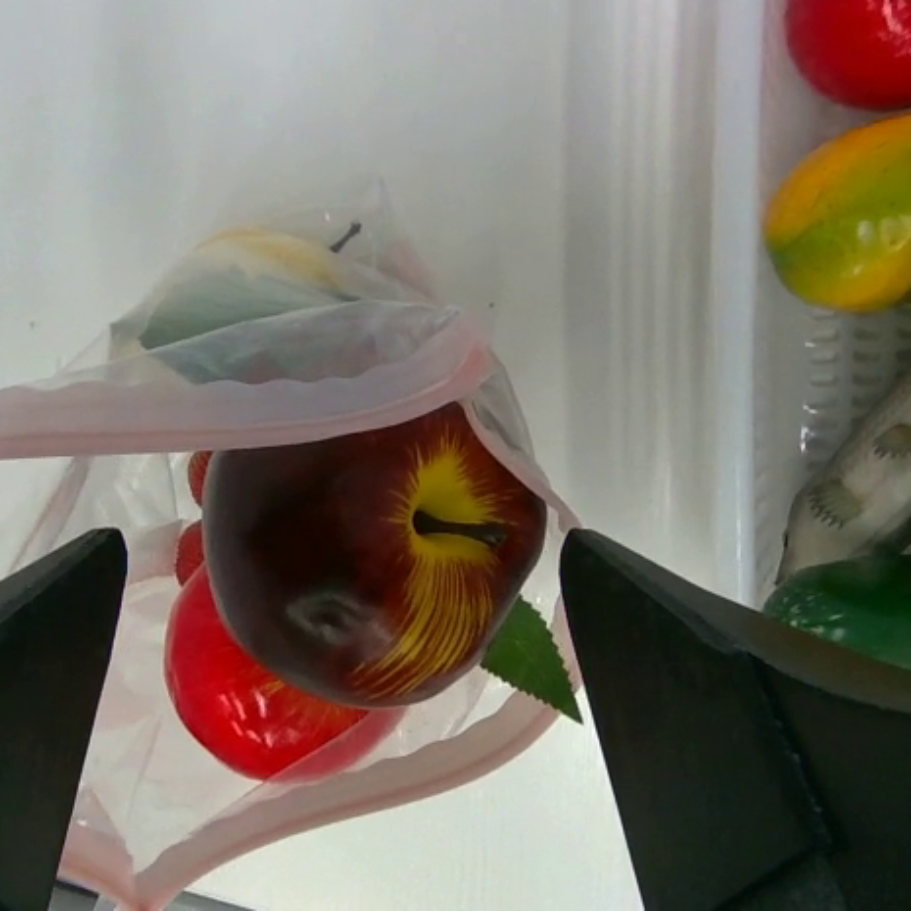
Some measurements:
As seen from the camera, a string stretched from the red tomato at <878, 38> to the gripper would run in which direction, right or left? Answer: Left.
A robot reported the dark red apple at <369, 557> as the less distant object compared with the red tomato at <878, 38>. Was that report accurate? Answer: Yes.
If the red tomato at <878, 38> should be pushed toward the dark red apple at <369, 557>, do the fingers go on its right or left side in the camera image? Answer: Right.
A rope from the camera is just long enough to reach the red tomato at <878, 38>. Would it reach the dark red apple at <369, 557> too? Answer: Yes.
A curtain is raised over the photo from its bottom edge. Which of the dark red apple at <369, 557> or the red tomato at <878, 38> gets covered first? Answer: The dark red apple.
